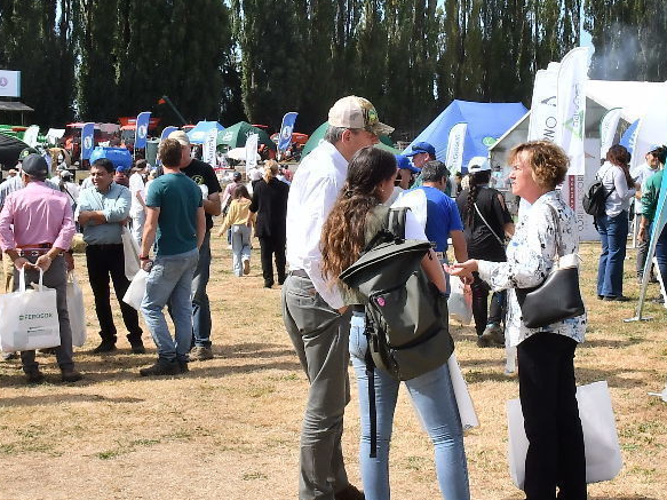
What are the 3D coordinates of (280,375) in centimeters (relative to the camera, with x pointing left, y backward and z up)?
(41, -863, -97)

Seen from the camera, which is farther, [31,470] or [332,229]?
[31,470]

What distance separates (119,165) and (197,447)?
23.3ft

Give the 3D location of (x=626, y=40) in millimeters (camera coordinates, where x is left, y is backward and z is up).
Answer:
(-13284, -52022, 9579)

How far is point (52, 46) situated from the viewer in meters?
47.7

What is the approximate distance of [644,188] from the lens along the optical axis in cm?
1252

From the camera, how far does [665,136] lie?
696 inches

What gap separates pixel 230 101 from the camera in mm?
50839

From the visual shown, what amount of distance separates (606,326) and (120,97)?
131 feet

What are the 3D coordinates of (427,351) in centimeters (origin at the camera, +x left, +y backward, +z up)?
(-34, -417, -38)

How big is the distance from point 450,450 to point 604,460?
1206mm

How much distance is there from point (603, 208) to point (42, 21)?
3882 centimetres

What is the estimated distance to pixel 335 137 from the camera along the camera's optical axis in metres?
4.75

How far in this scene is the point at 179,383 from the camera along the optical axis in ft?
27.3

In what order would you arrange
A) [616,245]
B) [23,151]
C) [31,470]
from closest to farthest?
[31,470]
[616,245]
[23,151]

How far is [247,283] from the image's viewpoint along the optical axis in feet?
49.4

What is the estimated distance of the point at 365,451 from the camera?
444 centimetres

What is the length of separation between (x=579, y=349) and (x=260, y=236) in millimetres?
5580

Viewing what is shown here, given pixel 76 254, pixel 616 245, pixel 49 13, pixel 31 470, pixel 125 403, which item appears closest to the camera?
pixel 31 470

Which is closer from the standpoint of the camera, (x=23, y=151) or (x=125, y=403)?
(x=125, y=403)

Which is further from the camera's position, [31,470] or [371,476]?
[31,470]

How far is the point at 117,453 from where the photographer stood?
630 centimetres

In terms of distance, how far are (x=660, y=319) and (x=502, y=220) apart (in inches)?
109
